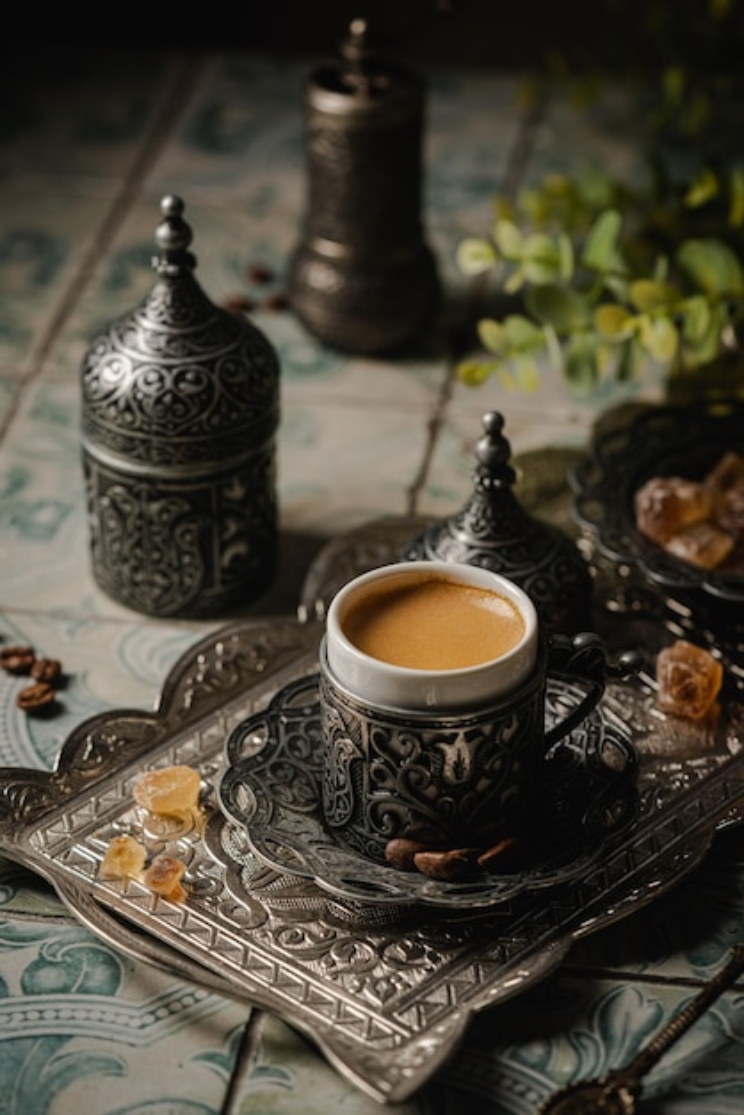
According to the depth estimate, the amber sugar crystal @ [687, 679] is 842 millimeters from the camera.
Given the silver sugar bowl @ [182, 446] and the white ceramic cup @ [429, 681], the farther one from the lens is the silver sugar bowl.
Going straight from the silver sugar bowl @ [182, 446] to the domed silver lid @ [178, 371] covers 24 millimeters.
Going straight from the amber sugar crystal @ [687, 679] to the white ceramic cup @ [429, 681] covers 127 millimeters.
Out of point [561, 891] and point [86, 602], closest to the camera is point [561, 891].
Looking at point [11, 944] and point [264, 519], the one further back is point [264, 519].
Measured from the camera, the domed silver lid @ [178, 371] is 880 millimeters away.
